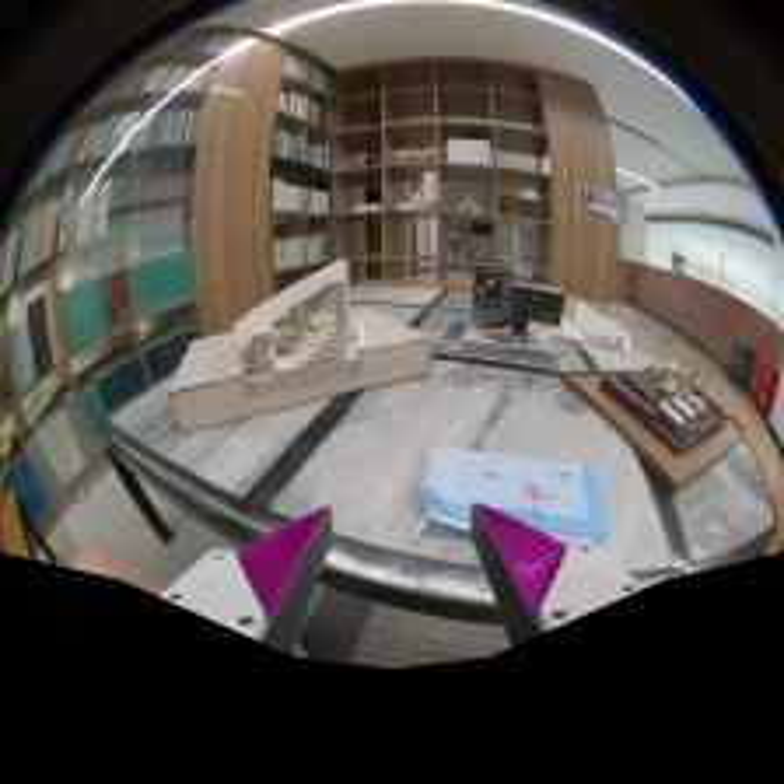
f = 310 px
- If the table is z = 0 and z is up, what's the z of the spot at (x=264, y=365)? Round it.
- 4 inches
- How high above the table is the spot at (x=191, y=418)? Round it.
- 1 inch
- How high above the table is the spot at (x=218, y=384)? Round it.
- 3 inches
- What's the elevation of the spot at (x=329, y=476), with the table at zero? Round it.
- 0 inches
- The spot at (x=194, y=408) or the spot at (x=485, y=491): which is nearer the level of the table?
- the spot at (x=485, y=491)
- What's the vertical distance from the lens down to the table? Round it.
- 12 inches
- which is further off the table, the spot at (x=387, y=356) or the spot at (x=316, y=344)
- the spot at (x=316, y=344)
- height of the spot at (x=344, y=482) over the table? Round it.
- 0 inches
